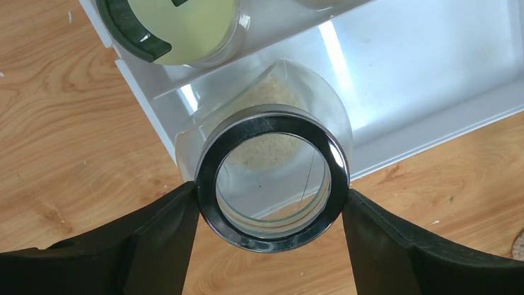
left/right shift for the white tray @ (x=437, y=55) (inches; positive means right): 4.8
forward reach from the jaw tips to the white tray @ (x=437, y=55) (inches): 4.8
